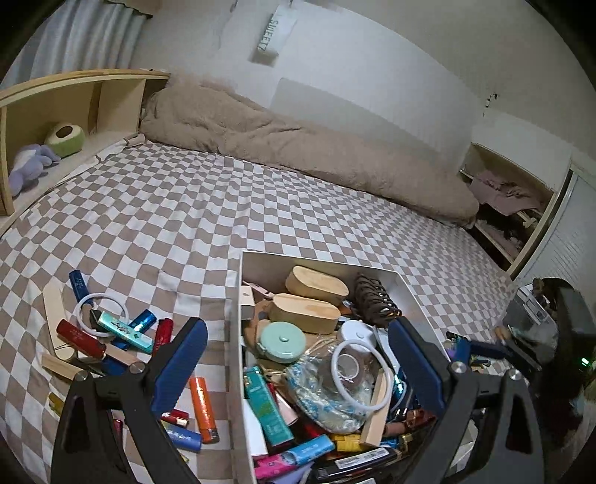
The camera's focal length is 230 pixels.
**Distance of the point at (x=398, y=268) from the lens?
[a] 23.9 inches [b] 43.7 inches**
a

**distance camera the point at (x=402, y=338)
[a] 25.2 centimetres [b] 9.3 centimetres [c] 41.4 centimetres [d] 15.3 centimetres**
b

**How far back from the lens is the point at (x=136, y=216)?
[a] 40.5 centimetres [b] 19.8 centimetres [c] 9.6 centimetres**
a

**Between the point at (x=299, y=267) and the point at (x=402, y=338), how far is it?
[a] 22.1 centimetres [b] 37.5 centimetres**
a

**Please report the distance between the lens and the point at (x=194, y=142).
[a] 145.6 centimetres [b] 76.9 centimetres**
b

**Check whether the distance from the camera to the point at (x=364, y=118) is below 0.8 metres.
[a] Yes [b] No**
b

